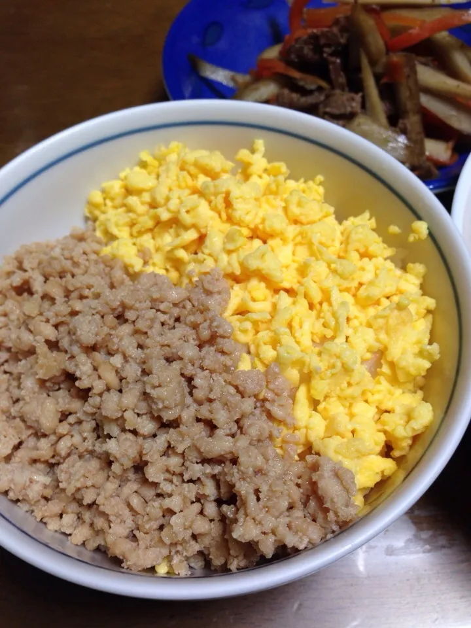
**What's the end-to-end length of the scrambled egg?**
The estimated length of the scrambled egg is 10.5 centimeters.

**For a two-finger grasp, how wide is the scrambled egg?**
The physical width of the scrambled egg comes out to 5.2 centimeters.

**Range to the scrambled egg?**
The scrambled egg appears at a camera distance of 21.3 centimeters.

